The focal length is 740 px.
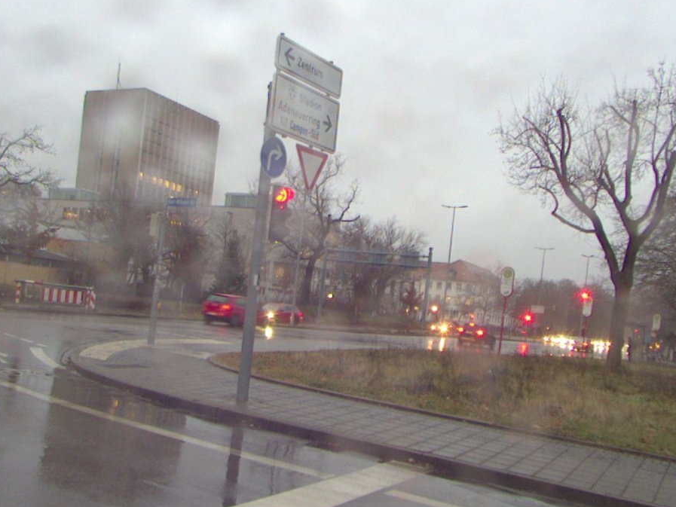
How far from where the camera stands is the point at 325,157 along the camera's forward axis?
11966 mm

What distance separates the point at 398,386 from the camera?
13.7 meters

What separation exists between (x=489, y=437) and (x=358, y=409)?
2080mm

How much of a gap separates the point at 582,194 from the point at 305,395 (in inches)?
692

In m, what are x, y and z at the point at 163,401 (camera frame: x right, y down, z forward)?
(-2.57, 2.08, 10.65)

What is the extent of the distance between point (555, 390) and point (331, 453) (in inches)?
296

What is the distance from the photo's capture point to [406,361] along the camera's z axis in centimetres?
1888

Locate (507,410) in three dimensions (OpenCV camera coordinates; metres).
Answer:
(2.81, 2.54, 12.55)

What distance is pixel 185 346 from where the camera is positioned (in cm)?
1813

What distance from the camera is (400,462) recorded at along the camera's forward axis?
27.9 ft

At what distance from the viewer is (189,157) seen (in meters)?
11.1

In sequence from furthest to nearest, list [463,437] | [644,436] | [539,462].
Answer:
1. [644,436]
2. [463,437]
3. [539,462]

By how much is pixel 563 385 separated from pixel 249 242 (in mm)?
8590

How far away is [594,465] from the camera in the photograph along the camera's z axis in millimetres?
9192

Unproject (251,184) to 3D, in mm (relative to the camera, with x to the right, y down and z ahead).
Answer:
(-1346, -1000, 11435)

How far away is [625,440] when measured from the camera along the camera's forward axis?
35.5 feet

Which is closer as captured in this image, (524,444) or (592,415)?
(524,444)

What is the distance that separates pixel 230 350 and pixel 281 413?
820cm

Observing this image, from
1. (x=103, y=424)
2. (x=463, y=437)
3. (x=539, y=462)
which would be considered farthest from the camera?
(x=463, y=437)

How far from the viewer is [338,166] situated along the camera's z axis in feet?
38.6

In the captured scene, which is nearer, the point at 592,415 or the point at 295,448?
the point at 295,448

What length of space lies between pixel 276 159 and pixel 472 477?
17.6 feet

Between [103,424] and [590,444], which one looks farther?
[590,444]
